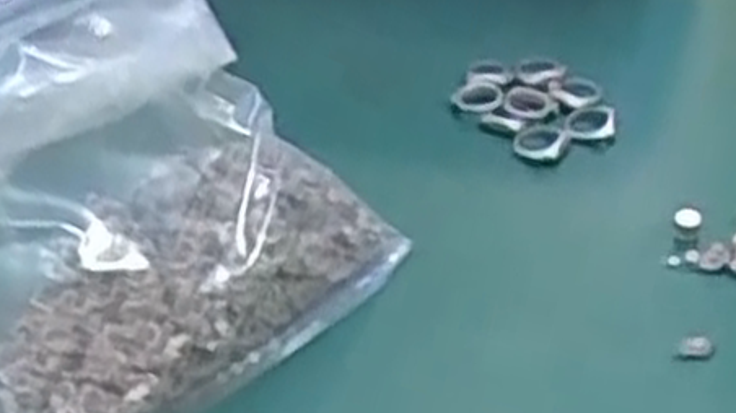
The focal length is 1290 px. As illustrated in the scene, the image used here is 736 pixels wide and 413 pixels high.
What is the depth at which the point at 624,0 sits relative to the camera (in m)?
0.62

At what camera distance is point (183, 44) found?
0.43 metres

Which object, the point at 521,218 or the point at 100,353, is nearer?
the point at 100,353

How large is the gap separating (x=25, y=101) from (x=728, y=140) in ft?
0.93

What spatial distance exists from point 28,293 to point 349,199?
122 millimetres

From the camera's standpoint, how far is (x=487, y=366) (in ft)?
1.51

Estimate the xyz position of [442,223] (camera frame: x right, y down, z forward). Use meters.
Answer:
(0.030, 0.007, 0.520)

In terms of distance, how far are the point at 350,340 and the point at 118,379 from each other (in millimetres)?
90

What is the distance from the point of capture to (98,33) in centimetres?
41.0

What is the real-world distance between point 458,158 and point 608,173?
0.209 feet

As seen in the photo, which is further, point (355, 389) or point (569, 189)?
point (569, 189)

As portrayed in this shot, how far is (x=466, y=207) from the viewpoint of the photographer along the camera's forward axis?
52.8cm

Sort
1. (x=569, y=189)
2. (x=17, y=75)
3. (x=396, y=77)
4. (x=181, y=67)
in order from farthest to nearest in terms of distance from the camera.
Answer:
(x=396, y=77) → (x=569, y=189) → (x=181, y=67) → (x=17, y=75)

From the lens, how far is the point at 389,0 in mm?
618

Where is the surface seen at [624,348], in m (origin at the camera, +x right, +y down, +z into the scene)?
(0.093, 0.052, 0.464)

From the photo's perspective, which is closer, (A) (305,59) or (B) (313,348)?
(B) (313,348)

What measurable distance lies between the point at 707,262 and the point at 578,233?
5.2cm

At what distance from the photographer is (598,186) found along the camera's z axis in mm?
530

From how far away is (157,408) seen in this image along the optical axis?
0.45 metres

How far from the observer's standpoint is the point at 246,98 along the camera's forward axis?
46.0 centimetres

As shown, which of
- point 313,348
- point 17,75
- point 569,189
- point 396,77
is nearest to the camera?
point 17,75

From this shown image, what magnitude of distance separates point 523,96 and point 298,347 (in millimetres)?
168

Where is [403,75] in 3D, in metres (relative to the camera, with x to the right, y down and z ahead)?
(0.016, -0.060, 0.595)
